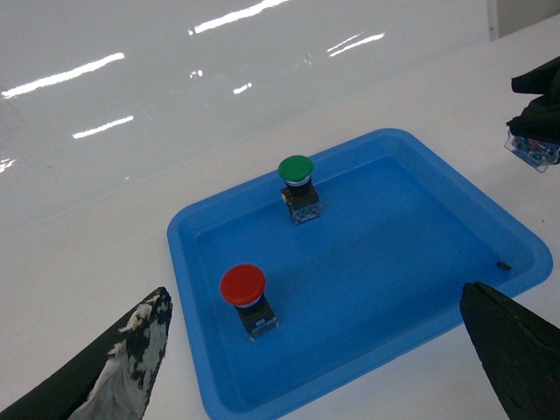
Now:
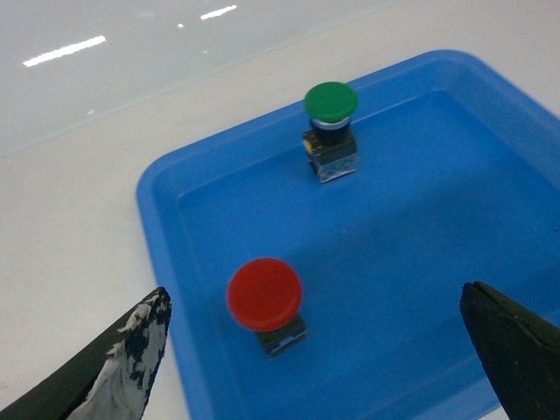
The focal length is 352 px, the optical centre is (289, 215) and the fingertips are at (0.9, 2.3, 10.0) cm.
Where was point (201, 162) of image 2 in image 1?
[212, 211]
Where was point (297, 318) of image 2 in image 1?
[268, 306]
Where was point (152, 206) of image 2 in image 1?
[178, 242]
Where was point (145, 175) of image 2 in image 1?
[173, 220]
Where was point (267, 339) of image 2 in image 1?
[247, 319]
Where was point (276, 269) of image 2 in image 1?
[251, 269]
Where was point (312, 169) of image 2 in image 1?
[290, 214]
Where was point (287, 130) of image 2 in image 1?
[273, 188]
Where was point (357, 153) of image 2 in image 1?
[319, 202]
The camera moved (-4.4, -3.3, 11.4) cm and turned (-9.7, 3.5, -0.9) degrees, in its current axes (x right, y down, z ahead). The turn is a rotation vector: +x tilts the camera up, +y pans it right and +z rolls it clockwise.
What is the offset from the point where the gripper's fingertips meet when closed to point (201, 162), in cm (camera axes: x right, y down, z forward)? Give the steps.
Same point in image 1: (212, 211)
Lens distortion: small
Without the rotation = (212, 211) rotated by (9.7, -3.5, 0.9) degrees = (188, 149)
Shift in x = 188 - 201 = -13 px
Pixels from centre = 188 - 289 = -101 px
Depth = (focal length * move right - pixels from centre * move ahead) / shift = (352 * (-4.4) - (-101) * 11.4) / (-13) = (-1548.8 - (-1151.4)) / (-13) = -397.4 / (-13) = 30.6 cm
Right of the camera = (x - centre x) * depth / focal length = (201 - 289) * 30.6 / 352 = -7.7 cm
Down from the camera = (y - centre y) * depth / focal length = (162 - 215) * 30.6 / 352 = -4.6 cm
From the fingertips = (right, down, depth) - fingertips = (-7.7, -4.6, 30.6) - (0.9, 2.3, 10.0) = (-8.6, -6.9, 20.6) cm
Between the fingers? no
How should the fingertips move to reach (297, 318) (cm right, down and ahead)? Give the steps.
Same point in image 1: (268, 306)
Lens distortion: small
Without the rotation = (268, 306) rotated by (9.7, -3.5, 0.9) degrees = (246, 244)
Shift in y = 244 - 318 = -74 px
Pixels from centre = 244 - 215 = 29 px
Depth = (focal length * move down - pixels from centre * move ahead) / shift = (352 * (-3.3) - 29 * 11.4) / (-74) = (-1161.6 - 330.6) / (-74) = -1492.2 / (-74) = 20.2 cm
Right of the camera = (x - centre x) * depth / focal length = (297 - 289) * 20.2 / 352 = 0.5 cm
Down from the camera = (y - centre y) * depth / focal length = (318 - 215) * 20.2 / 352 = 5.9 cm
From the fingertips = (right, down, depth) - fingertips = (0.5, 5.9, 20.2) - (0.9, 2.3, 10.0) = (-0.4, 3.6, 10.2) cm
Between the fingers? no
